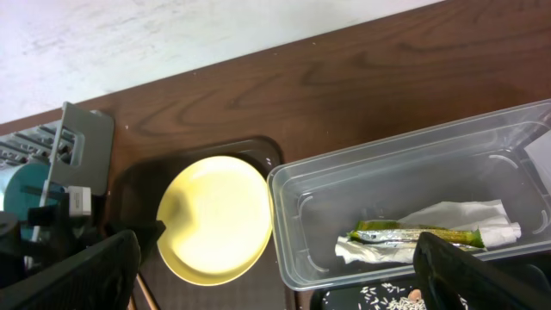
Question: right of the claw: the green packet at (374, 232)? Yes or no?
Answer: Yes

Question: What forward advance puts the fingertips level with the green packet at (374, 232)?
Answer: Estimated 18.9 centimetres.

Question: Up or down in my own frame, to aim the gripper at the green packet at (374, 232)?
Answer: It's down in the gripper's frame.

